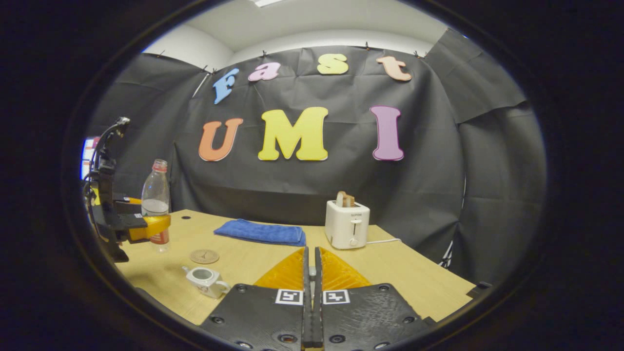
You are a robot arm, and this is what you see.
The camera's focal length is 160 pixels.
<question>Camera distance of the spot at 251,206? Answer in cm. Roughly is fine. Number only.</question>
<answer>76</answer>
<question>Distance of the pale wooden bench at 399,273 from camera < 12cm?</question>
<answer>No.</answer>
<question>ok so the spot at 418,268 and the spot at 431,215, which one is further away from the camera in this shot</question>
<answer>spot at 431,215</answer>
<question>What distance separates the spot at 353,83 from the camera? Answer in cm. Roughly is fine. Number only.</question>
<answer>76</answer>
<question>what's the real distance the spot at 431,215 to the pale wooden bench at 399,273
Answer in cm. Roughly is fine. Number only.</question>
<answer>47</answer>
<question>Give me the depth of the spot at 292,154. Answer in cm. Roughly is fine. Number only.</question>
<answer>76</answer>
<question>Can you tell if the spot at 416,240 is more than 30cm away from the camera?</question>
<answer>Yes.</answer>
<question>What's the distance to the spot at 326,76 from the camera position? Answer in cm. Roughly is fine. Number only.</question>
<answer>79</answer>
